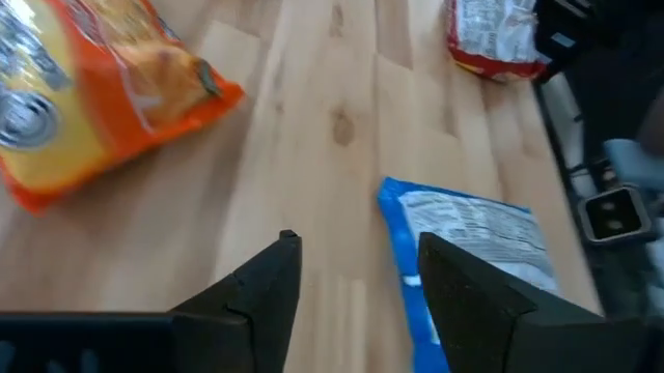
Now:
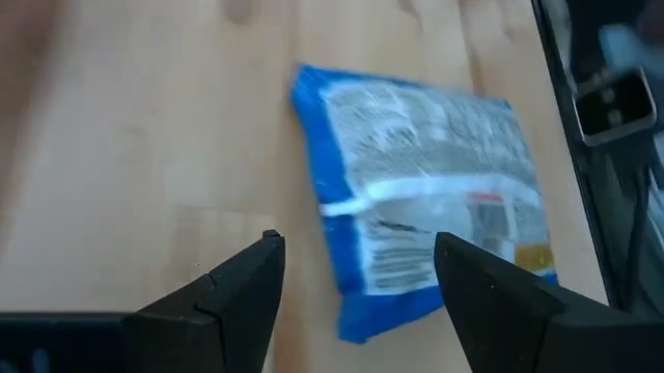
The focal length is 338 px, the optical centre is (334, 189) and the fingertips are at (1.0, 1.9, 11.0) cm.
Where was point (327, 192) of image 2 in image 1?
[406, 267]
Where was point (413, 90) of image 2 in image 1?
[459, 198]
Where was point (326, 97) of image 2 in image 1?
[402, 201]
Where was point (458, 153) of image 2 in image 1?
[495, 247]
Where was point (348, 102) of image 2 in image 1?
[417, 204]
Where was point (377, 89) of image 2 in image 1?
[435, 196]
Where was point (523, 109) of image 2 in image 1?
[540, 214]
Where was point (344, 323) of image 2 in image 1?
[418, 365]
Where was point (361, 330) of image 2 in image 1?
[431, 369]
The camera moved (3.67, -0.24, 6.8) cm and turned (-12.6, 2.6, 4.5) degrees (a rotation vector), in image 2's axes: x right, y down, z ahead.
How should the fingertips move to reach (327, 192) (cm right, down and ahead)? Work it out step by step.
Match in image 1: (406, 267)
Lens distortion: small
Without the rotation = (406, 267) rotated by (12.6, -2.6, -4.5) degrees = (391, 186)
Parallax in x = 391 - 327 = 64 px
Pixels from centre = 391 - 334 = 57 px
Depth = (focal length × move right - pixels from centre × move ahead) / parallax = (338 × 3.67 - 57 × 6.8) / 64 = (1240.46 - 387.6) / 64 = 852.86 / 64 = 13.3 cm
Right of the camera = (x - centre x) × depth / focal length = (327 - 334) × 13.3 / 338 = -0.3 cm
Down from the camera = (y - centre y) × depth / focal length = (192 - 189) × 13.3 / 338 = 0.1 cm
Offset = (right, down, depth) - fingertips = (-0.3, 0.1, 13.3) - (1.0, 1.9, 11.0) = (-1.3, -1.8, 2.3) cm
Between the fingers? no
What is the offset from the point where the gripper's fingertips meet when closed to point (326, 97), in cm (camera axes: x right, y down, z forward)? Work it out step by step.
Match in image 1: (402, 201)
Lens distortion: small
Without the rotation = (402, 201) rotated by (12.6, -2.6, -4.5) degrees = (385, 121)
Parallax in x = 385 - 326 = 59 px
Pixels from centre = 385 - 334 = 51 px
Depth = (focal length × move right - pixels from centre × move ahead) / parallax = (338 × 3.67 - 51 × 6.8) / 59 = (1240.46 - 346.8) / 59 = 893.66 / 59 = 15.1 cm
Right of the camera = (x - centre x) × depth / focal length = (326 - 334) × 15.1 / 338 = -0.4 cm
Down from the camera = (y - centre y) × depth / focal length = (97 - 189) × 15.1 / 338 = -4.1 cm
Offset = (right, down, depth) - fingertips = (-0.4, -4.1, 15.1) - (1.0, 1.9, 11.0) = (-1.4, -6.0, 4.1) cm
Between the fingers? no
